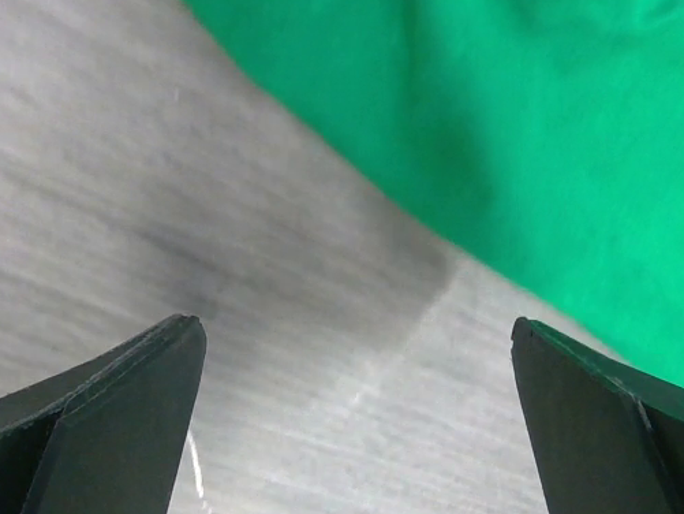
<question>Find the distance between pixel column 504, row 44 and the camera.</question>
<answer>156mm.</answer>
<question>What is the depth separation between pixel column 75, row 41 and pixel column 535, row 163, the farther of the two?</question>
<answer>30mm.</answer>
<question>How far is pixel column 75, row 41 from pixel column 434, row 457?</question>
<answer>169mm.</answer>
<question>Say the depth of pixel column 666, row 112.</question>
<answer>174mm.</answer>
